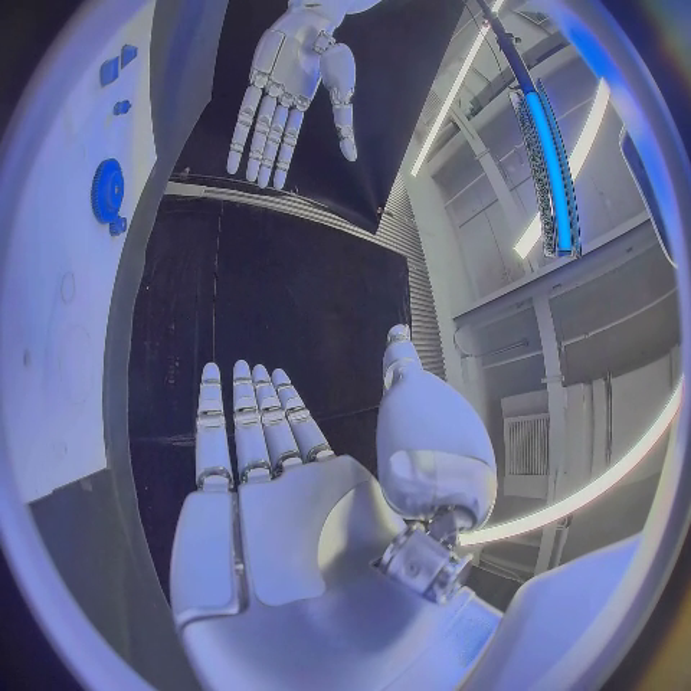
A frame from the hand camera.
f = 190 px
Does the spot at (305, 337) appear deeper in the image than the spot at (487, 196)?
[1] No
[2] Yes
1

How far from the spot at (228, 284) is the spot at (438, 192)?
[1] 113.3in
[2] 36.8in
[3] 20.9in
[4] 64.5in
1

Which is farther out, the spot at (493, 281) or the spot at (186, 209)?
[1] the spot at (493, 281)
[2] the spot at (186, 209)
1

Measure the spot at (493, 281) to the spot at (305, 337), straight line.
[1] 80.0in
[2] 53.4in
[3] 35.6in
1

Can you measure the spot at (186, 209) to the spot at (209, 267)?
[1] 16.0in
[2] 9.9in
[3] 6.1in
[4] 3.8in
2

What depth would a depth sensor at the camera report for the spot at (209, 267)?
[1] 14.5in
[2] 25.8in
2

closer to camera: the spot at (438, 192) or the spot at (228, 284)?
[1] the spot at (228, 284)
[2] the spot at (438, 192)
1

